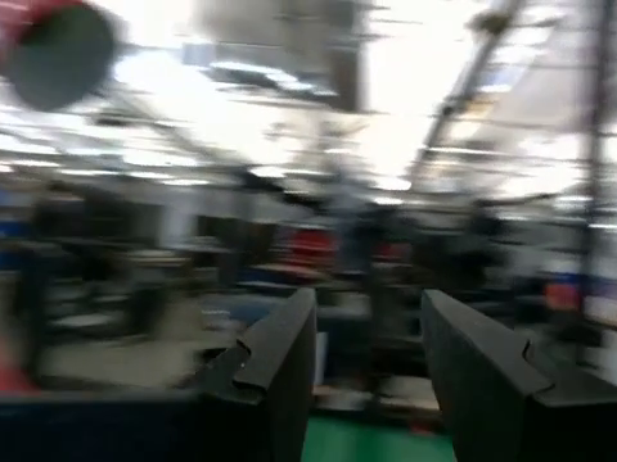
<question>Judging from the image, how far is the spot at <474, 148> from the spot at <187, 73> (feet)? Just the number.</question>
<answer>8.5</answer>
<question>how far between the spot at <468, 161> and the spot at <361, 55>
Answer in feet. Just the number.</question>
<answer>4.3</answer>
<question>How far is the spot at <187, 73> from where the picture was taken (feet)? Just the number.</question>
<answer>11.9</answer>
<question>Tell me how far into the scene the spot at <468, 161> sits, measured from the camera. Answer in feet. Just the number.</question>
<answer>12.0</answer>
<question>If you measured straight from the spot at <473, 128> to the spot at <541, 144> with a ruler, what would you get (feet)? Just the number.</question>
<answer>2.0</answer>
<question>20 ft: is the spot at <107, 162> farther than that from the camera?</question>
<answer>No</answer>
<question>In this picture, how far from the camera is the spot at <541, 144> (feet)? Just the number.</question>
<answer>11.5</answer>
